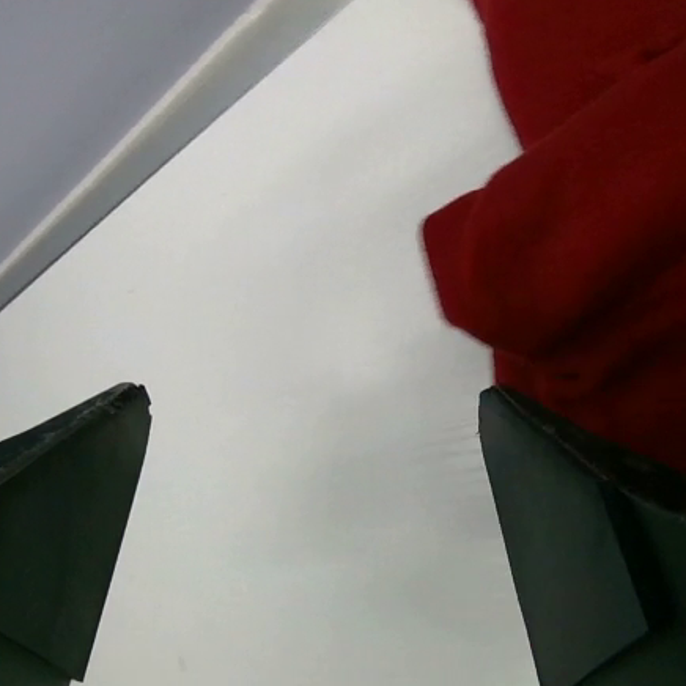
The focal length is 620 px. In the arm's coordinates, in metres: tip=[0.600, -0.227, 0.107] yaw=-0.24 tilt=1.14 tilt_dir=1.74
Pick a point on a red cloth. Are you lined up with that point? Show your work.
Red cloth: at (638, 268)
Spot straight below the gripper: (460, 389)
Offset right in the picture ~ 0.067 m
Offset up in the picture ~ 0.027 m
Picture right, in the arm's axes = (cos(yaw), sin(yaw)) = (cos(-0.24), sin(-0.24)) = (0.971, -0.238)
Picture up, in the arm's axes = (-sin(yaw), cos(yaw)) = (0.238, 0.971)
Move = offset right * picture right + offset up * picture up = 0.067 * (0.971, -0.238) + 0.027 * (0.238, 0.971) = (0.071, 0.010) m
Target = tip + move = (0.600, -0.227) + (0.071, 0.010) = (0.671, -0.217) m
Length of the move = sqrt(0.071**2 + 0.010**2) = 0.072 m
Lined up (within 0.02 m)? 0.072 >= 0.02, so no
